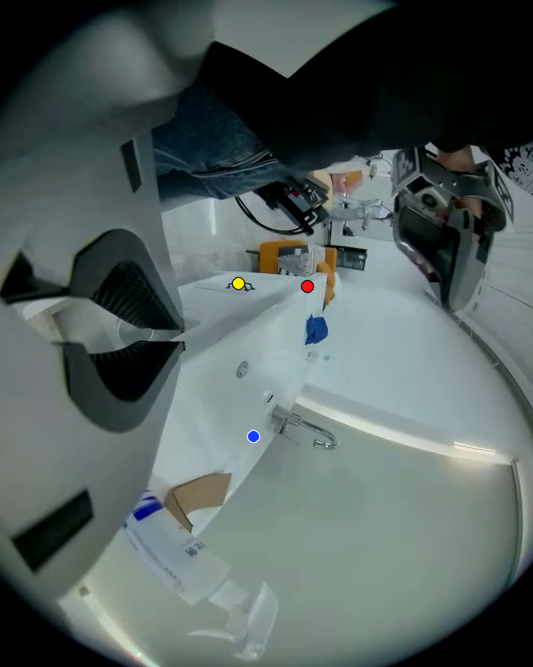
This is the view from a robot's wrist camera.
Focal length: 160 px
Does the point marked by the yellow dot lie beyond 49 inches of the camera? nope
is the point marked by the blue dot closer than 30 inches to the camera yep
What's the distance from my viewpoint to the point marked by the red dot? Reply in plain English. It's 19.6 inches away.
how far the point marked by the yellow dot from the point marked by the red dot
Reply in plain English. roughly 11.6 inches
